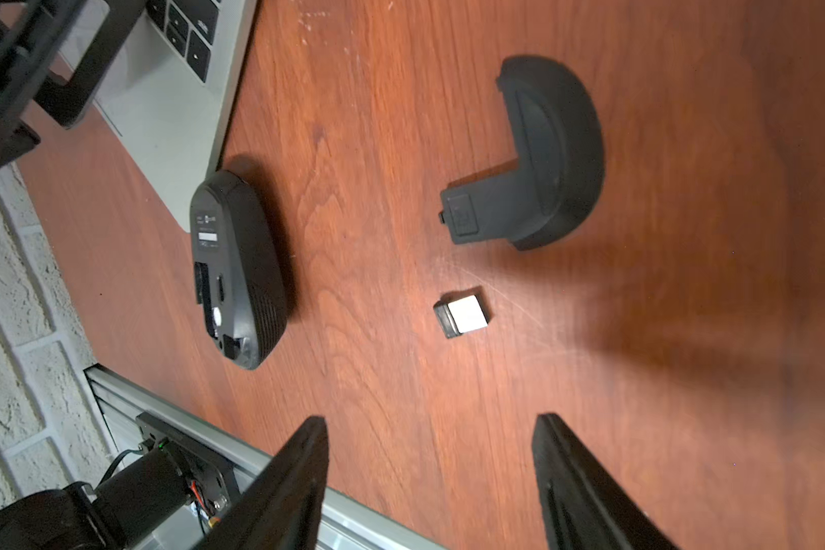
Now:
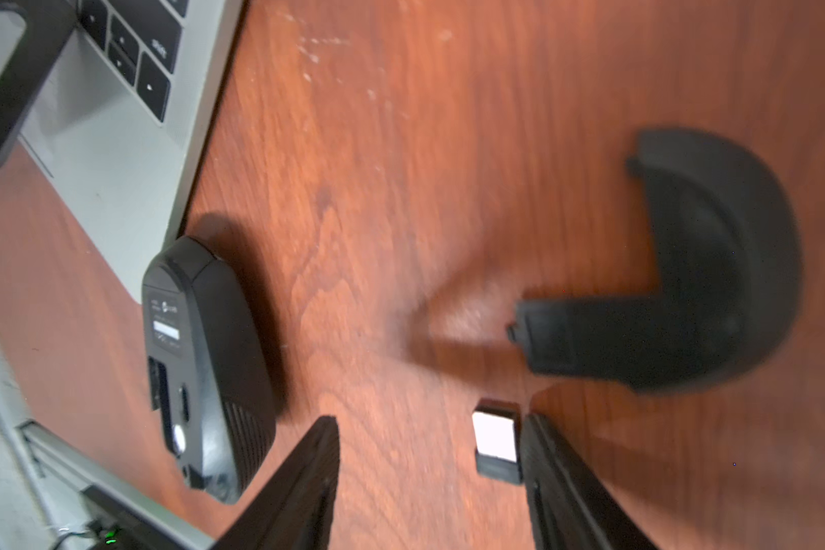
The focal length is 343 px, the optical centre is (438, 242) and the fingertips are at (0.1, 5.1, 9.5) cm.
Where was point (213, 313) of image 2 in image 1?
[242, 219]
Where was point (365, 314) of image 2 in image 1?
[348, 219]
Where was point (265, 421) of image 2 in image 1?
[279, 309]
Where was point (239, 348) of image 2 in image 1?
[261, 246]
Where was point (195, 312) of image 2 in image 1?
[228, 218]
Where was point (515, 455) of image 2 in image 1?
[451, 313]
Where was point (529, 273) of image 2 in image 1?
[450, 170]
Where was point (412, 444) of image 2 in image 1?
[384, 321]
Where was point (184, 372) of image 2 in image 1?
[220, 264]
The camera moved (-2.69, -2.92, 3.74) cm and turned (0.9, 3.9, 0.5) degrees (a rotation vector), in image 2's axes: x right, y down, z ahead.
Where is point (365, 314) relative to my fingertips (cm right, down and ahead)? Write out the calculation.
In image 1: (348, 219)
Lens distortion: small, but non-square pixels can throw off triangulation
Depth: about 11.4 cm
Right of the camera: about -2.4 cm
Down from the camera: about 2.2 cm
From the fingertips = (right, down, depth) - fingertips = (-2.4, 2.2, 11.4) - (0.1, 5.1, 9.5) = (-2.5, -2.9, 1.9) cm
Between the fingers? no
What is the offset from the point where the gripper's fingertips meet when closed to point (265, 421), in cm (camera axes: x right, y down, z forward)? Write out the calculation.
In image 1: (279, 309)
Lens distortion: small
Without the rotation = (279, 309) rotated by (-0.9, -3.9, -0.5) degrees = (250, 319)
Parallax in y = 319 - 421 = -102 px
Pixels from centre = 319 - 242 = 77 px
Depth = (focal length * move down - pixels from centre * move ahead) / parallax = (343 * (-2.92) - 77 * 3.74) / (-102) = (-1001.56 - 287.98) / (-102) = -1289.54 / (-102) = 12.6 cm
Right of the camera: about -6.3 cm
Down from the camera: about 6.1 cm
From the fingertips = (right, down, depth) - fingertips = (-6.3, 6.1, 12.6) - (0.1, 5.1, 9.5) = (-6.4, 1.0, 3.1) cm
Between the fingers? no
